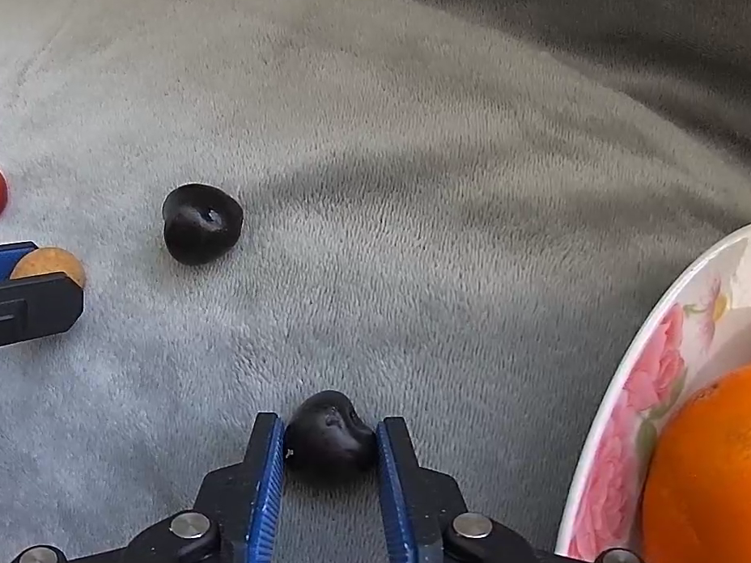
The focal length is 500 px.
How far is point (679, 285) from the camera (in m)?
0.10
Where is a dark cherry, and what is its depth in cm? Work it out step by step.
Pixel: (201, 218)
Edge pixels: (202, 184), (202, 264)
Span in the image = 264 - 184 = 80 px
Real span ≈ 2.3 cm
Distance from the camera = focal length × real span / span in the image = 500 × 2.3 / 80 = 14.4 cm
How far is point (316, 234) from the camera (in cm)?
14.6
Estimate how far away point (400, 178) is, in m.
0.15
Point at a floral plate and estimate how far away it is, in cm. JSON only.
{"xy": [736, 306], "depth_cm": 10.0}
